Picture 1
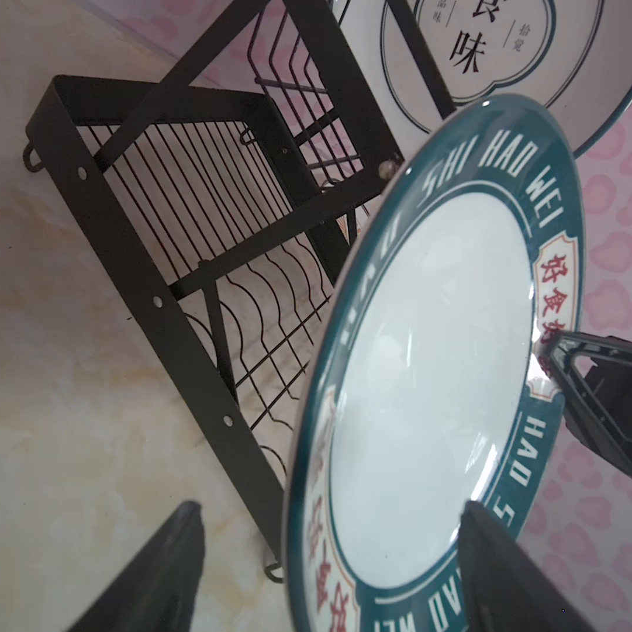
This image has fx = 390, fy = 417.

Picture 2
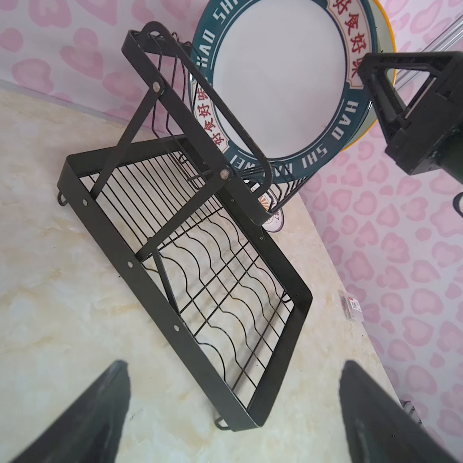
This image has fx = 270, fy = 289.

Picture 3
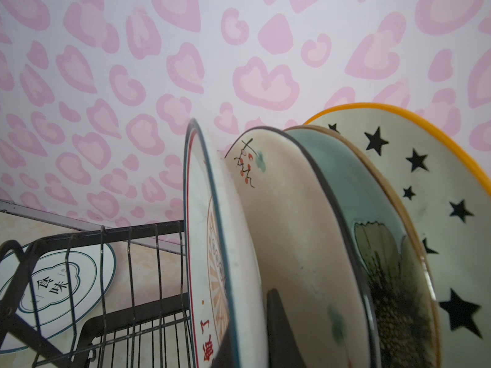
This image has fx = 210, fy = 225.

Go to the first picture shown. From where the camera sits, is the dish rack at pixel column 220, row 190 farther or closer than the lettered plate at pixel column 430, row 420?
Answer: farther
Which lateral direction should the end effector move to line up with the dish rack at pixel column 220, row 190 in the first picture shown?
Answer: left
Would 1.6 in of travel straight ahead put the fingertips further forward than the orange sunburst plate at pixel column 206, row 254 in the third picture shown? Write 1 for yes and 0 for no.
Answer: 0
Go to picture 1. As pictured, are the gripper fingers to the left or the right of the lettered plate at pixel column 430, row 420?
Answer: left
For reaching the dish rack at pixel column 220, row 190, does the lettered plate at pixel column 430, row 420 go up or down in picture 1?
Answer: up
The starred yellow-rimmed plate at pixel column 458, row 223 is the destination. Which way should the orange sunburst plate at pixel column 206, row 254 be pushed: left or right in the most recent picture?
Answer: right
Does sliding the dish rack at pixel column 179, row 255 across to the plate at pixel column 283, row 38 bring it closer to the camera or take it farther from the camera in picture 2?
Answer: closer
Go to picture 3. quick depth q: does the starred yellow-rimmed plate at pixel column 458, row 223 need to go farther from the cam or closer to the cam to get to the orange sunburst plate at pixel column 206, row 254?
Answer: farther
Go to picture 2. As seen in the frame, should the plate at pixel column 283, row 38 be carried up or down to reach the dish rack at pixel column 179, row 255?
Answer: down
